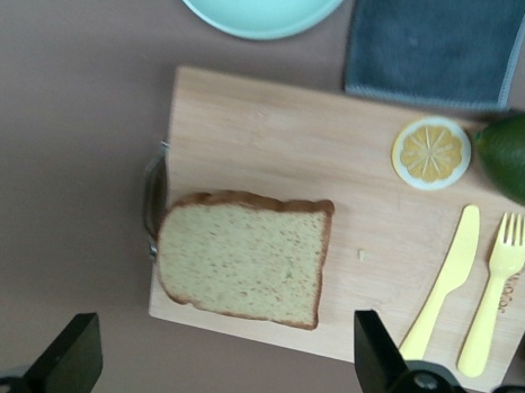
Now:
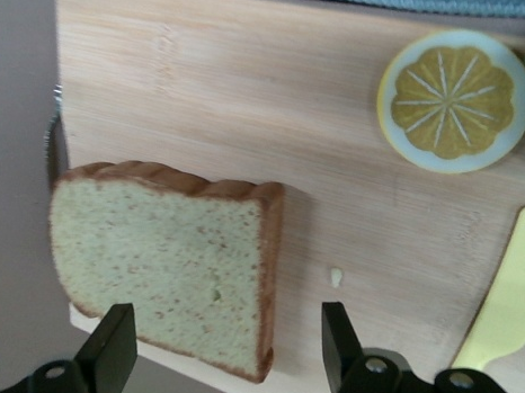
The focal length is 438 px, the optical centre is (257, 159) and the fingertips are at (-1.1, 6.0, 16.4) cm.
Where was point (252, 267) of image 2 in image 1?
[316, 254]
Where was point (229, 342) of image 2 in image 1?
[294, 305]
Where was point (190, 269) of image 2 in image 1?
[272, 259]
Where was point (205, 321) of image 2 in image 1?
[278, 293]
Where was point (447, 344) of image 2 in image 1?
[425, 287]
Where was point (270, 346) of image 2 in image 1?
[319, 305]
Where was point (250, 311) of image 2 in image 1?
[312, 282]
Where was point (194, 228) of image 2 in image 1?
[278, 232]
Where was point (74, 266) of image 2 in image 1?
[176, 267]
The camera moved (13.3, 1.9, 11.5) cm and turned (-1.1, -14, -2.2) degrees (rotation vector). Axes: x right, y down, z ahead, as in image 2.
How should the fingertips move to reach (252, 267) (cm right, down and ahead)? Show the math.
Match in image 1: (316, 254)
Lens distortion: small
With the camera's turn undone = (316, 254) rotated by (1.1, 14, 2.2) degrees = (427, 256)
Disparity in x = 427 - 252 = 175 px
Pixels from centre = 427 - 257 = 170 px
Depth = (focal length * move right - pixels from centre * move ahead) / disparity = (438 * 13.3 - 170 * 11.5) / 175 = (5825.4 - 1955) / 175 = 3870.4 / 175 = 22.1 cm
Right of the camera = (x - centre x) * depth / focal length = (252 - 257) * 22.1 / 438 = -0.3 cm
Down from the camera = (y - centre y) * depth / focal length = (267 - 159) * 22.1 / 438 = 5.4 cm
Offset = (right, down, depth) - fingertips = (-0.3, 5.4, 22.1) - (-1.1, 6.0, 16.4) = (0.8, -0.6, 5.7) cm
Is that point where the fingertips would close? no
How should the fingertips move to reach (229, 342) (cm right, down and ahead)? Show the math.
Match in image 1: (294, 305)
Lens distortion: small
With the camera's turn undone = (294, 305) rotated by (1.1, 14, 2.2) degrees = (400, 306)
Disparity in x = 400 - 229 = 171 px
Pixels from centre = 400 - 257 = 143 px
Depth = (focal length * move right - pixels from centre * move ahead) / disparity = (438 * 13.3 - 143 * 11.5) / 171 = (5825.4 - 1644.5) / 171 = 4180.9 / 171 = 24.4 cm
Right of the camera ≈ -1.6 cm
Down from the camera ≈ 10.4 cm
Offset = (right, down, depth) - fingertips = (-1.6, 10.4, 24.4) - (-1.1, 6.0, 16.4) = (-0.5, 4.4, 8.0) cm
Is that point where the fingertips would close? no
